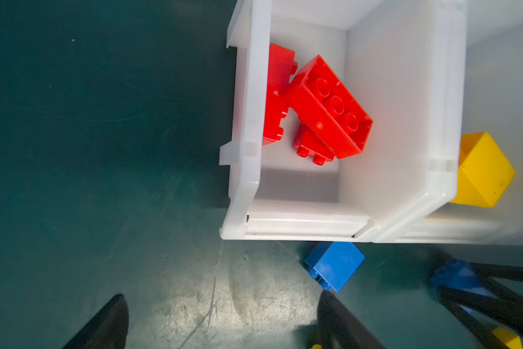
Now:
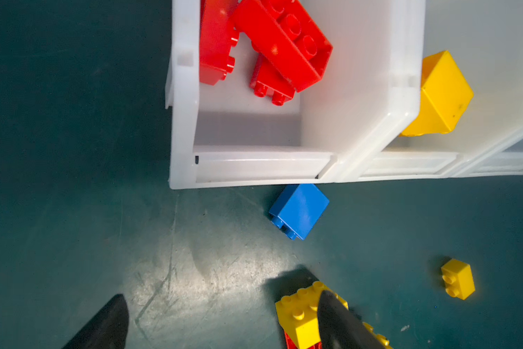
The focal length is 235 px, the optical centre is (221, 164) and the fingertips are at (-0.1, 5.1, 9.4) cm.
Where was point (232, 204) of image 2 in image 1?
[270, 250]
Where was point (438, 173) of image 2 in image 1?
[481, 240]
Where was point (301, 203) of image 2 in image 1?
[336, 258]
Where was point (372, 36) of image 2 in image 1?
[411, 122]
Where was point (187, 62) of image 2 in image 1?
[252, 153]
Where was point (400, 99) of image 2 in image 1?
[437, 182]
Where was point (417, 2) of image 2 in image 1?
[454, 98]
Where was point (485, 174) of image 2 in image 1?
out of view
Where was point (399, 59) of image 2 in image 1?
[437, 146]
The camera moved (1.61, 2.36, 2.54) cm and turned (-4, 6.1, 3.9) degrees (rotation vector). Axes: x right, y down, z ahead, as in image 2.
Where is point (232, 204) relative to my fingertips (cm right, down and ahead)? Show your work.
In image 1: (270, 250)
Lens distortion: small, but non-square pixels can throw off triangulation
Depth by eye ≈ 18.6 cm
Right of the camera ≈ 0.9 cm
Down from the camera ≈ 2.9 cm
From the fingertips = (right, down, depth) − fingertips = (0.9, 2.9, 18.6) − (-0.1, 5.1, 9.4) = (1.0, -2.2, 9.2) cm
Between the fingers? no
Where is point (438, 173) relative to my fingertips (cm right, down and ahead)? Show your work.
In image 1: (481, 240)
Lens distortion: small, but non-square pixels can throw off triangulation
Depth by eye ≈ 19.9 cm
Right of the camera ≈ 18.4 cm
Down from the camera ≈ 0.6 cm
From the fingertips = (right, down, depth) − fingertips = (18.4, 0.6, 19.9) − (-0.1, 5.1, 9.4) = (18.5, -4.5, 10.5) cm
Between the fingers? no
